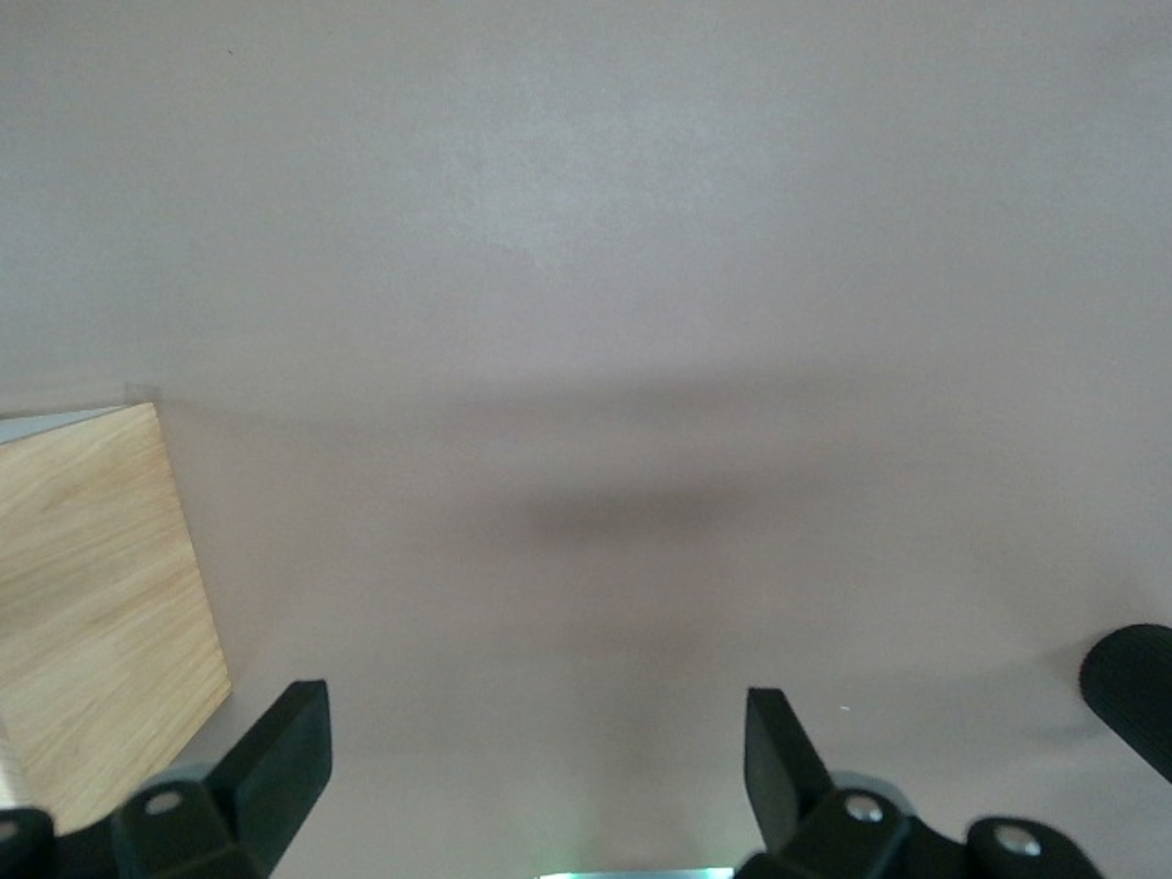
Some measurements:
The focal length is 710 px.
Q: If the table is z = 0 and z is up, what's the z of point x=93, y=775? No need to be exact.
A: It's 6in up.
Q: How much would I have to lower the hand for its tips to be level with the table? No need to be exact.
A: The tips are 15in up.
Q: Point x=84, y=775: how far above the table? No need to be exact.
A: Its height is 6in.
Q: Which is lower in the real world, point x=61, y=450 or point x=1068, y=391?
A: It's point x=1068, y=391.
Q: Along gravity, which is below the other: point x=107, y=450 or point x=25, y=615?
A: Point x=107, y=450 is lower.
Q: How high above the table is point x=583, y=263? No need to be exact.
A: Its height is 0in.
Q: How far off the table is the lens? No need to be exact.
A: The camera is at 20in.
